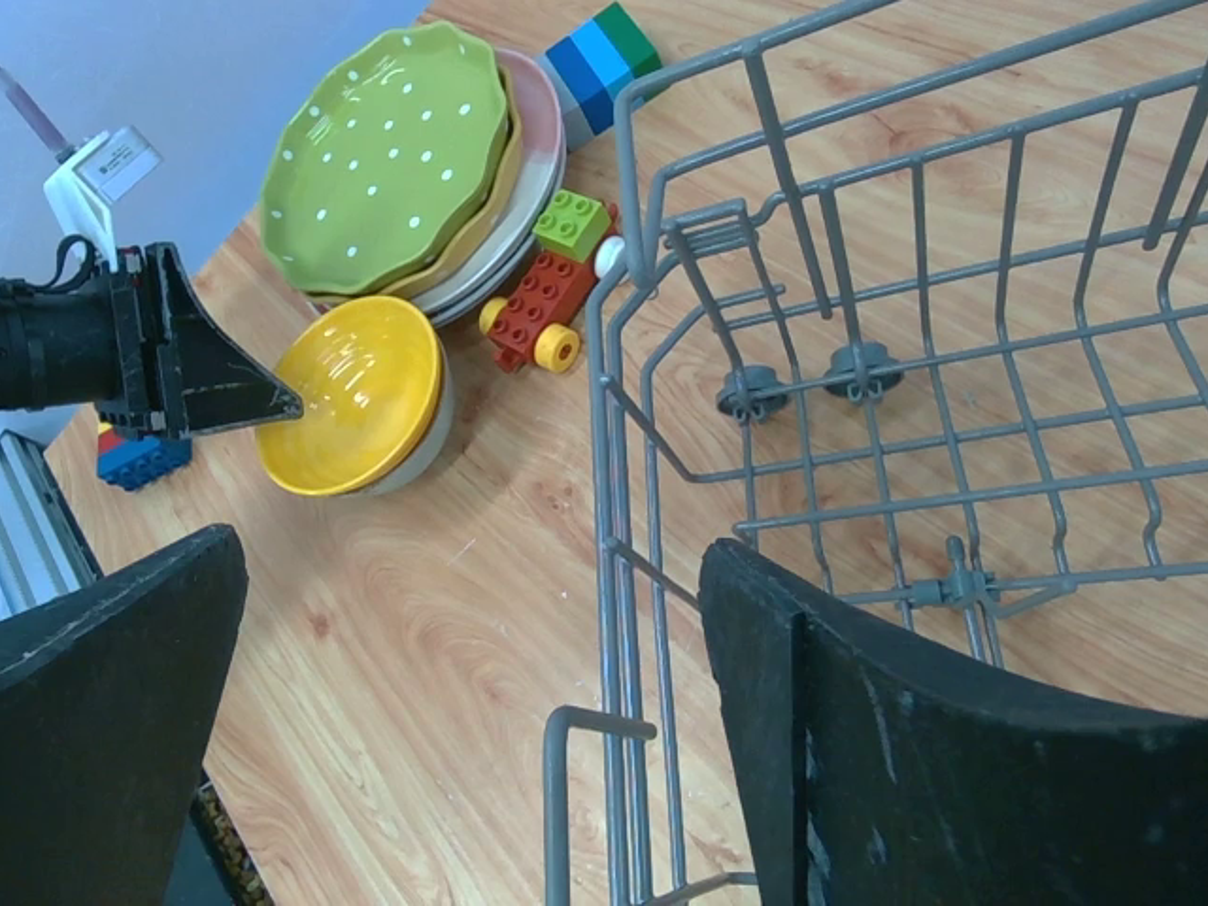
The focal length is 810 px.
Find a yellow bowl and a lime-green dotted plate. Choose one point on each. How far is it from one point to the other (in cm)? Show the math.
Yellow bowl: at (361, 367), depth ≈ 47.5 cm
Lime-green dotted plate: at (389, 146), depth ≈ 53.0 cm
Difference across the image ≈ 15.1 cm
Depth difference = 53.0 − 47.5 = 5.5 cm
Distance = √(difference across the image² + depth difference²) = √(15.1² + 5.5²) = 16.1 cm
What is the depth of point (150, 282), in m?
0.395
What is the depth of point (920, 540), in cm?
37.0
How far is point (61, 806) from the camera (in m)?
0.089
